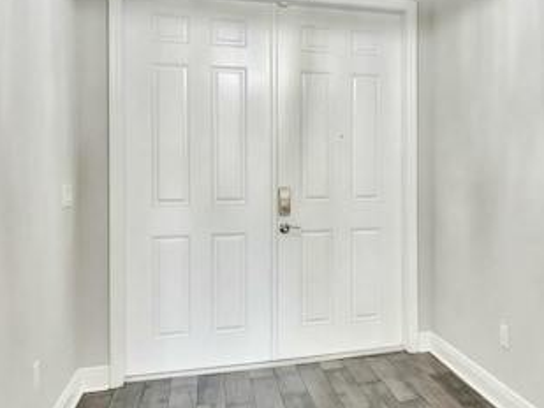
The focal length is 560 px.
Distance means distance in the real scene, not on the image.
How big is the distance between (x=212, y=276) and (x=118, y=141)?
951 mm

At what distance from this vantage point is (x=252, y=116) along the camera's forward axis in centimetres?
349

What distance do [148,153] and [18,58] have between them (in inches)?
46.0

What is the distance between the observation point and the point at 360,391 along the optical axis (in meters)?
3.10

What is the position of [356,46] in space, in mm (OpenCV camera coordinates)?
(550, -1025, 3547)

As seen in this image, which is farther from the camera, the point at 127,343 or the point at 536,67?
the point at 127,343

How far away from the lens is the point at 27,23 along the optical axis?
8.03 feet

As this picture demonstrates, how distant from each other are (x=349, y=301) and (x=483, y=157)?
1347mm

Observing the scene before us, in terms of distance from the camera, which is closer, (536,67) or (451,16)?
(536,67)

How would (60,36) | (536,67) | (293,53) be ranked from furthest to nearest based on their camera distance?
(293,53) → (60,36) → (536,67)

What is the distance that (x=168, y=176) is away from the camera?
3.46 metres

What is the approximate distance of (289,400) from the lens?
3.07m

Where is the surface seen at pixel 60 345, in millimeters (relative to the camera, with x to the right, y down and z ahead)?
(-975, 668, 3006)

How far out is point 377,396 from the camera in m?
3.01

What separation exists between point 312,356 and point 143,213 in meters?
1.36

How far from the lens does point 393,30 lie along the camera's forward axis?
3.56m

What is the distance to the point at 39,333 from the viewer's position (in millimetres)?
2651

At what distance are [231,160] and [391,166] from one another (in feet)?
3.36

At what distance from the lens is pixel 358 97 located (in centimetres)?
356

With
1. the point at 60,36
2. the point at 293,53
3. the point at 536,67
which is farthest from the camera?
the point at 293,53

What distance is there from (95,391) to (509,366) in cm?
223

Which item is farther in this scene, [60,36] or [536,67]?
[60,36]

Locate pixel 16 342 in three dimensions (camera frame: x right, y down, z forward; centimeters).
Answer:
(-91, 50, 235)
